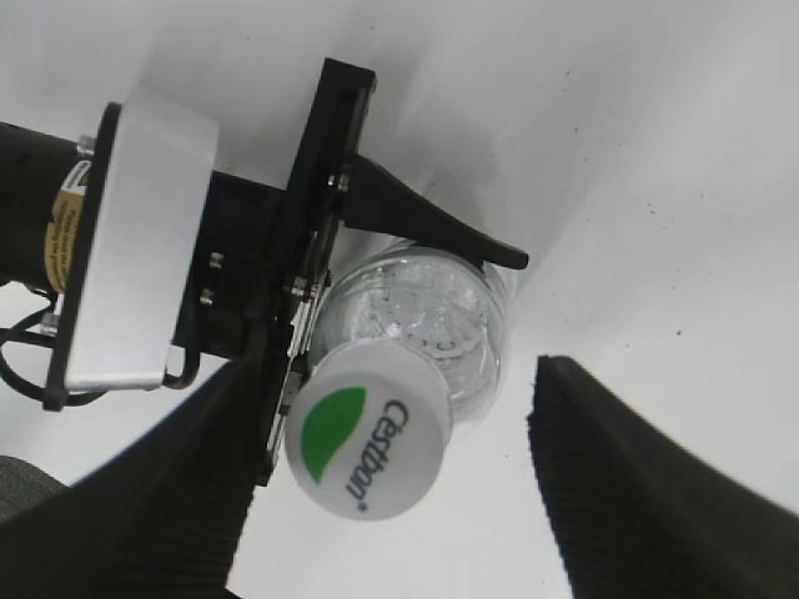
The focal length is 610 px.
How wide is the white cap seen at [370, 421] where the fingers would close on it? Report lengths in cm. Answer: 3.3 centimeters
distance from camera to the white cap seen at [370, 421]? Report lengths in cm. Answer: 12.5 centimeters
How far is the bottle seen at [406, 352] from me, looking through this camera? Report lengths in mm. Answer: 138 millimeters
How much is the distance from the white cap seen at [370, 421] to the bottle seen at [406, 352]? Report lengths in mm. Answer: 19 millimeters
